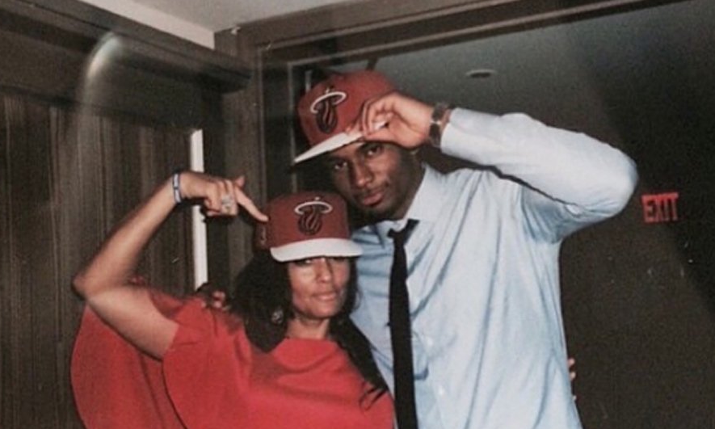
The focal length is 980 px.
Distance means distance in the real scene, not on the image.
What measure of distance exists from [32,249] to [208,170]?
0.91 ft

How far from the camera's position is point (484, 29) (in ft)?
4.42

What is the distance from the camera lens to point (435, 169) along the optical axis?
135cm

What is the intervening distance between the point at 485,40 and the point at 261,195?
0.39 metres

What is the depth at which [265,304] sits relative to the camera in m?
1.41

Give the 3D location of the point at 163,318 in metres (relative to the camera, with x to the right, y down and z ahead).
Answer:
(-0.28, 0.15, 1.41)

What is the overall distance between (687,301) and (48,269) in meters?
0.85

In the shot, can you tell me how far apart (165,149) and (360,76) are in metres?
0.31

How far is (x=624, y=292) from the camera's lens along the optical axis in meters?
1.28

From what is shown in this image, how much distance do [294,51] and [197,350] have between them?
1.52 ft

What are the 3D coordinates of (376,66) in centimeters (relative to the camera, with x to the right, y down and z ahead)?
(3, -21, 139)

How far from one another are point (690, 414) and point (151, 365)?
0.74 m

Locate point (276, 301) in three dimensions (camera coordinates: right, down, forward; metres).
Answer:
(-0.12, 0.13, 1.41)

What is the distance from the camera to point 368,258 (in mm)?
1387

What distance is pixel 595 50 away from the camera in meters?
1.30

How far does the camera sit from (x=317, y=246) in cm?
139

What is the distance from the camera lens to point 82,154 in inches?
54.3

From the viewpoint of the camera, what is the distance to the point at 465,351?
52.7 inches
